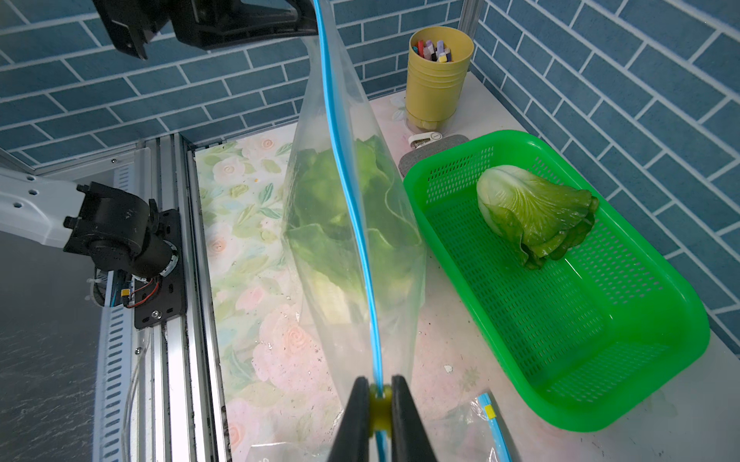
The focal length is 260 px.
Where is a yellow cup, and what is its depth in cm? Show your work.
Location: (435, 79)
Edge pixels: (407, 70), (462, 86)
Size in the image = √((462 − 407)² + (86 − 70)²) = 57 px
Physical size ≈ 10.7 cm
Distance = focal length × physical size / size in the image = 260 × 10.7 / 57 = 48.8 cm
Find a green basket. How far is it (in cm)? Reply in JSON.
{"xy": [594, 326], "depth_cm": 39.9}
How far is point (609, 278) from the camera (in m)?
0.392
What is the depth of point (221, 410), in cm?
35.7
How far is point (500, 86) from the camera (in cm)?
62.7
